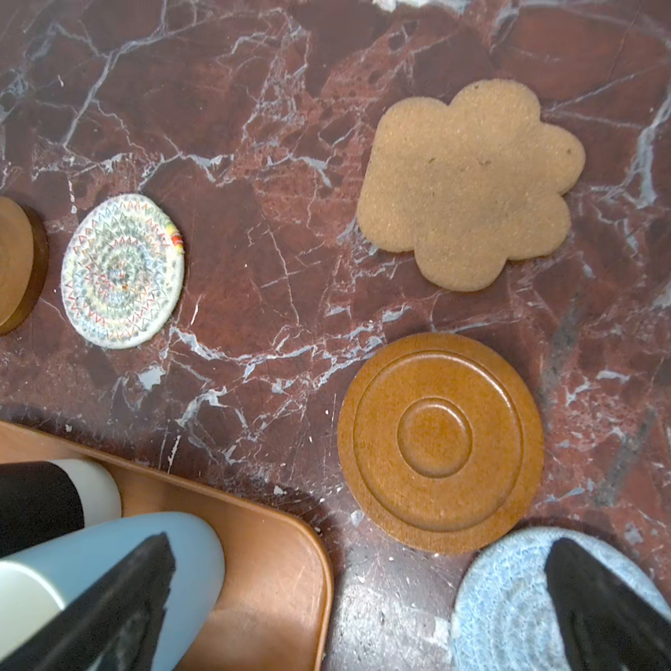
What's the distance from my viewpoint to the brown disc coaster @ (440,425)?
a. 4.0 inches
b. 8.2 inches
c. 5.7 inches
b.
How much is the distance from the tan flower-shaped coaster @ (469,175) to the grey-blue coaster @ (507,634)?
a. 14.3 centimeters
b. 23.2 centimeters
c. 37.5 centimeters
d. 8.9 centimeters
b.
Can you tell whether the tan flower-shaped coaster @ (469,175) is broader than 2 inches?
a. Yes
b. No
a.
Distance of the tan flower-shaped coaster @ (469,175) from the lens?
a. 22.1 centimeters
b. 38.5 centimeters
a.
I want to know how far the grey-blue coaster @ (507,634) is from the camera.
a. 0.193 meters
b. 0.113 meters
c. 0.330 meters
a.
